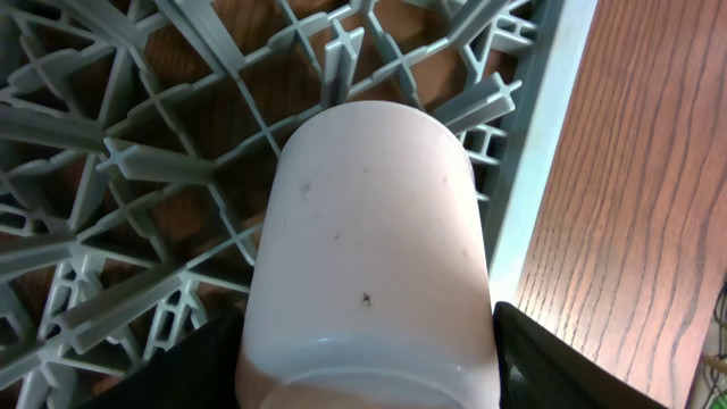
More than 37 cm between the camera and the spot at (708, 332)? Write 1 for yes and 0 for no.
0
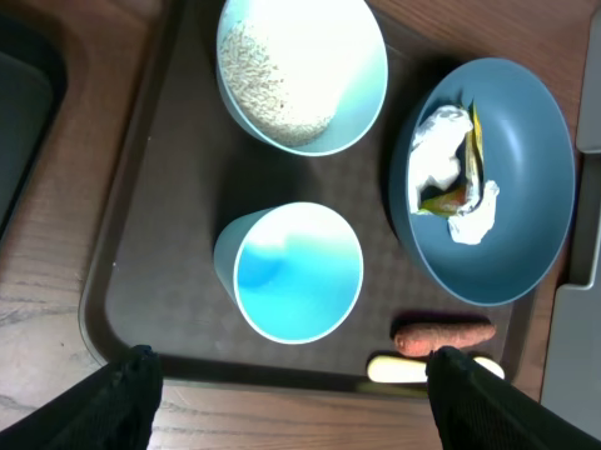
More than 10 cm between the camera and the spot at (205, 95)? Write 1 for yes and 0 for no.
1
